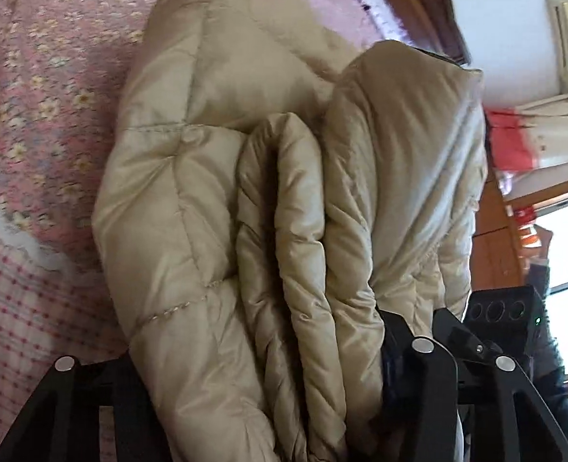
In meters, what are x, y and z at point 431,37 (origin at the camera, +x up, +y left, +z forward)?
(1.292, -0.997, 1.490)

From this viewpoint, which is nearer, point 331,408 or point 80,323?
point 331,408

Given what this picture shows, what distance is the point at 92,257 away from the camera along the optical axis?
96 mm

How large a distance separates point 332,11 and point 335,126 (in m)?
0.664

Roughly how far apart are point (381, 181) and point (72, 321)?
0.118m

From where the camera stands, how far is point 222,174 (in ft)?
0.265

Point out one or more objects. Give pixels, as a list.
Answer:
- air conditioner (566, 39)

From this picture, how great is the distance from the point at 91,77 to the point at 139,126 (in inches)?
3.29

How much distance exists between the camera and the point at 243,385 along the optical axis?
0.220 feet

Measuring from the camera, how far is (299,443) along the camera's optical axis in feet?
0.210

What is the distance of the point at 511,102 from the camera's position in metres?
1.845

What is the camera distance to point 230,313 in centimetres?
7.4

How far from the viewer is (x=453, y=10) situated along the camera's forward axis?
4.278 feet

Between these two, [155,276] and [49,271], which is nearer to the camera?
[155,276]

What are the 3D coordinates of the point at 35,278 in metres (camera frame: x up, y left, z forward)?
(-0.018, 0.087, 0.075)

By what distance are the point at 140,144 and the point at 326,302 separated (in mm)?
63

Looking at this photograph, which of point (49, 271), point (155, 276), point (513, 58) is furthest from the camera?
point (513, 58)

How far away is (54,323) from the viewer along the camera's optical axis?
77 millimetres
